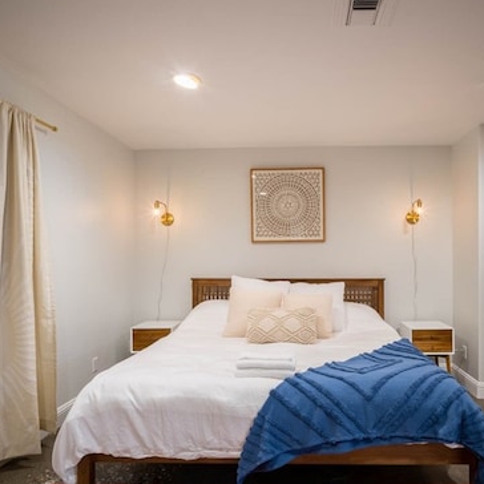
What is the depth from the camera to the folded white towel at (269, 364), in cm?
192.4
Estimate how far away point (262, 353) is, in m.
2.143
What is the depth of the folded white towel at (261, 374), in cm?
190.8
